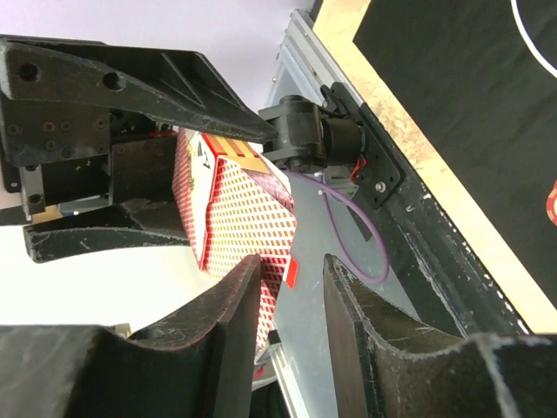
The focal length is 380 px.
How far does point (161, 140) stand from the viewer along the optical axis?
24.1 cm

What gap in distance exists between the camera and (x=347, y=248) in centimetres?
57.1

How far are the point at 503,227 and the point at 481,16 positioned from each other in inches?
8.17

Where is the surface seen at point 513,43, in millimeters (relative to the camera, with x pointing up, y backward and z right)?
(152, -336, 216)

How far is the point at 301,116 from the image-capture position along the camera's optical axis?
45.0cm

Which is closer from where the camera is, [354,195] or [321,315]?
[354,195]

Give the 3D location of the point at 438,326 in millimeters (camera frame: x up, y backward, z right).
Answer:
(-136, -426, 185)

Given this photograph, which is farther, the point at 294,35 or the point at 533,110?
the point at 294,35

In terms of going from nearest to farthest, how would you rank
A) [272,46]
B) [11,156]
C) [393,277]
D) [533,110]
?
[11,156] → [533,110] → [393,277] → [272,46]

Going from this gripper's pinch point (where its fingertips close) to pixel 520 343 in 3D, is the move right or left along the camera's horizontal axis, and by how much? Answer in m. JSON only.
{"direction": "right", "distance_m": 0.017}

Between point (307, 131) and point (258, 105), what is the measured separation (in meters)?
0.39

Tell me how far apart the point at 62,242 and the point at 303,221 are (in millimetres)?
498

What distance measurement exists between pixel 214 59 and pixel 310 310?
489mm

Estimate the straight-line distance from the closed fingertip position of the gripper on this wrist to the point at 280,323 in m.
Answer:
0.68

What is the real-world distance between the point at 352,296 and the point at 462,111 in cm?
36.1

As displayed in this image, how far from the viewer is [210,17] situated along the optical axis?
2.078ft

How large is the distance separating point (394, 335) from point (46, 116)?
0.19m

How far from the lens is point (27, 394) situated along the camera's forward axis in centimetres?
3.1

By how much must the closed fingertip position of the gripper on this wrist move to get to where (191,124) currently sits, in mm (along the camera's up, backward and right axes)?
(69, -39, -46)

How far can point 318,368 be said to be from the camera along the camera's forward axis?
672mm

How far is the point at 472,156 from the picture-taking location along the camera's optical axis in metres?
0.38

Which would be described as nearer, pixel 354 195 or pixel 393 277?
pixel 393 277

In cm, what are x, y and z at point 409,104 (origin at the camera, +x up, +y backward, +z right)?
(12.6, -45.2, 15.9)

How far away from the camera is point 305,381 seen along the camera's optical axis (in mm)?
721

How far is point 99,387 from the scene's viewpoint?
0.04 meters

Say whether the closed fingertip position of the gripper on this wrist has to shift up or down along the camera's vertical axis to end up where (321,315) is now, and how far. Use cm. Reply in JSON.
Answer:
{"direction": "down", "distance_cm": 15.6}

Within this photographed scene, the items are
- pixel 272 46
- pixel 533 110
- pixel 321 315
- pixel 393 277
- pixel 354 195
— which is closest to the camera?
pixel 533 110
